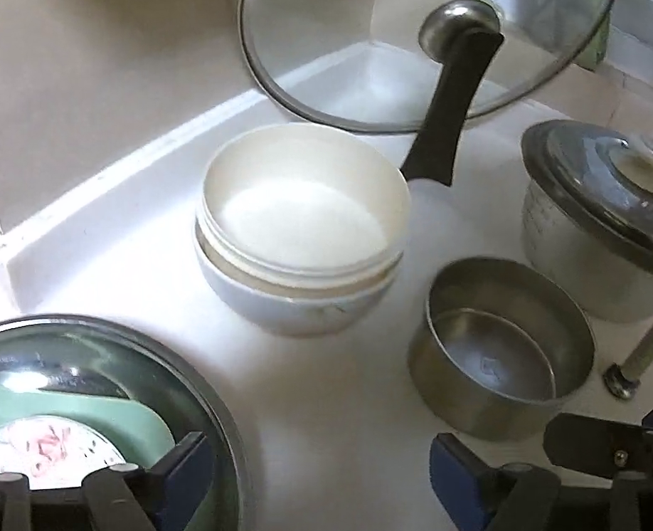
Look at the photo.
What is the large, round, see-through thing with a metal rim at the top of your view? A glass lid
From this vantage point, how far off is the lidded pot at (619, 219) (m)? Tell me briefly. About 0.322 m.
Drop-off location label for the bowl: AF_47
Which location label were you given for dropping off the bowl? The drop-off location label is AF_47.
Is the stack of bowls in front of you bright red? No, the stacked bowls are white.
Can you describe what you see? I see a white surface with stacked bowls, a metal pot, a container with a lid, a large glass lid standing behind them, and a round metal-rimmed item holding more dishes at the lower left, with parts of my gripper along the bottom edge.
